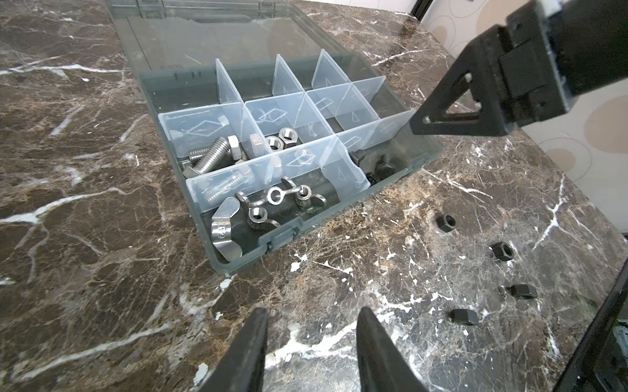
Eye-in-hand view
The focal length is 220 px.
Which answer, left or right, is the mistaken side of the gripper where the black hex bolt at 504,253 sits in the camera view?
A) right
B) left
B
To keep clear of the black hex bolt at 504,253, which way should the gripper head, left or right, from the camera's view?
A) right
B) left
B
